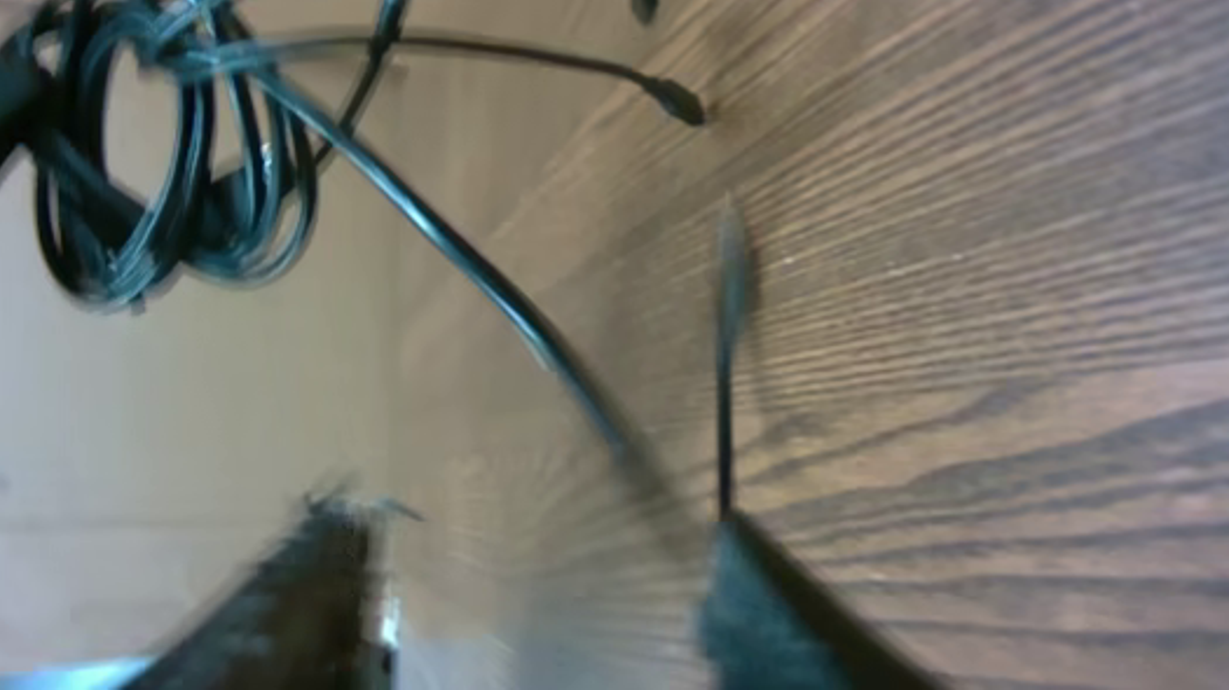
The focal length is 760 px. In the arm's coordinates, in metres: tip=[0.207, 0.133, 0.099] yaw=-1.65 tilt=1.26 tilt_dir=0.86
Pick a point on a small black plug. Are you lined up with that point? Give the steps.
Small black plug: at (680, 101)
Going straight down, the gripper lands at: (1142, 501)
Offset right in the image ≈ -0.156 m
Offset up in the image ≈ 0.134 m
Image right, in the arm's axes = (cos(yaw), sin(yaw)) = (cos(-1.65), sin(-1.65)) = (-0.079, -0.997)
Image up, in the arm's axes = (-sin(yaw), cos(yaw)) = (0.997, -0.079)
Move = offset right × image right + offset up × image up = -0.156 × (-0.079, -0.997) + 0.134 × (0.997, -0.079) = (0.146, 0.145) m
Goal = tip + move = (0.207, 0.133) + (0.146, 0.145) = (0.353, 0.278) m
Length of the move = √(0.146² + 0.145²) = 0.206 m
Lined up (within 0.02 m)? 0.206 ≥ 0.02, so no
